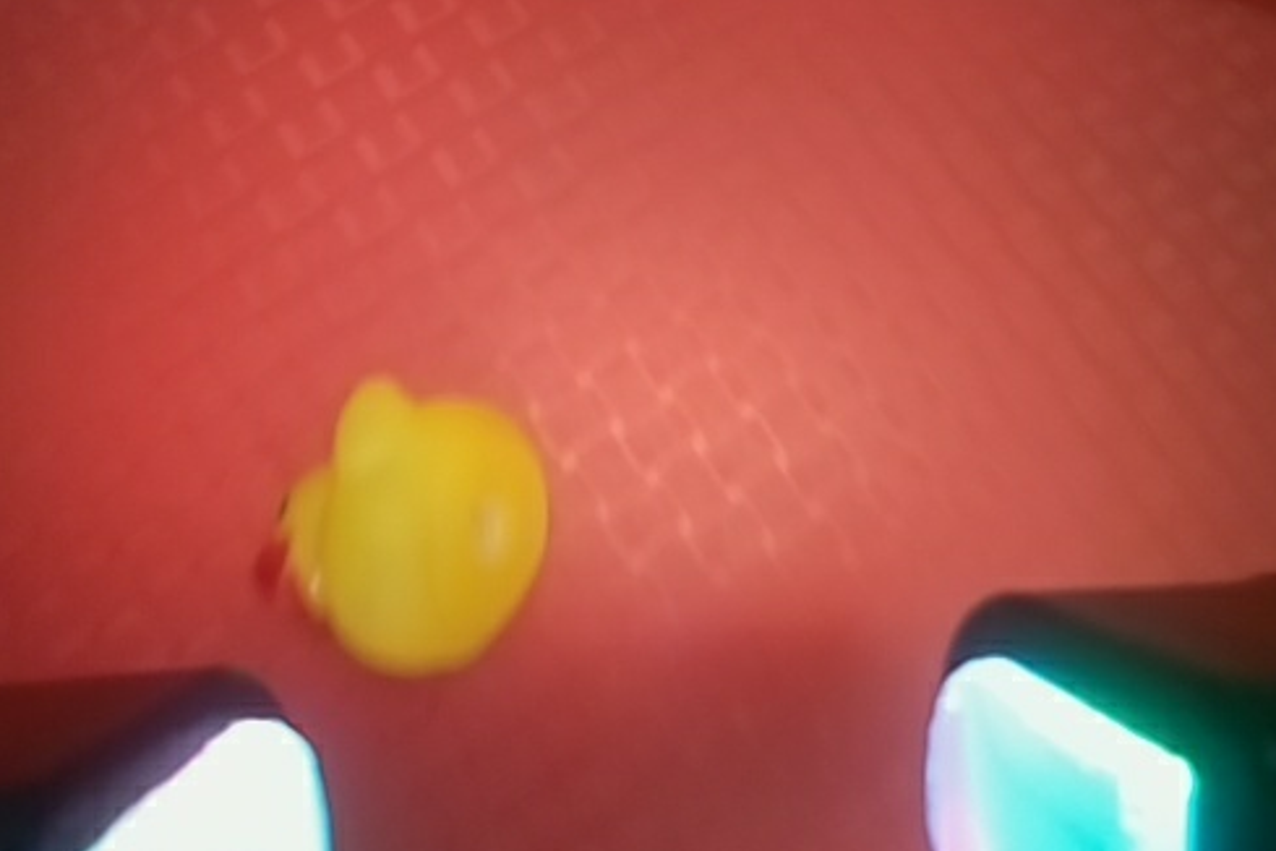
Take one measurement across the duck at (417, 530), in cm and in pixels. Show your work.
Actual span ≈ 3.1 cm
Opposite edges: (344, 648), (493, 408)
Apparent span = √((493 − 344)² + (648 − 408)²) = 282 px
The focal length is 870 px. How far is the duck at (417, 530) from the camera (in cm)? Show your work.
Depth = focal length × actual span ÷ apparent span = 870 × 3.1 ÷ 282 = 9.6 cm
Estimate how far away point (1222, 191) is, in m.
0.134
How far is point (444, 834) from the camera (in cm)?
10.9
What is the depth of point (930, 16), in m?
0.134
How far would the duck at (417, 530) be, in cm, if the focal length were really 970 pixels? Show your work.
Depth = focal length × actual span ÷ apparent span = 970 × 3.1 ÷ 282 = 10.7 cm
